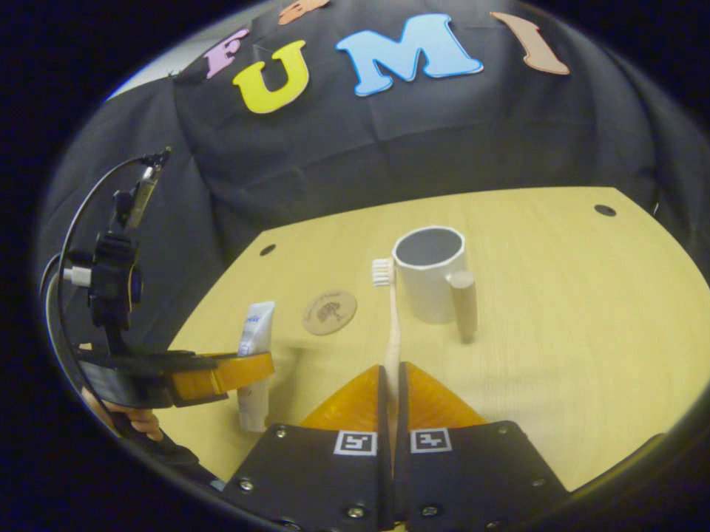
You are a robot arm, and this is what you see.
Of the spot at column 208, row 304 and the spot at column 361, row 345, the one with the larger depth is the spot at column 208, row 304.
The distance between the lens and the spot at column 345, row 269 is 429 millimeters.
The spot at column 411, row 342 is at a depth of 254 millimeters.
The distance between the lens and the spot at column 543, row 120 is 330 millimeters.
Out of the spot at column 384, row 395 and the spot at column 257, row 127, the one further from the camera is the spot at column 257, row 127.
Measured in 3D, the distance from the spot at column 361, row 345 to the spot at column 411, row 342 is 62 millimeters.
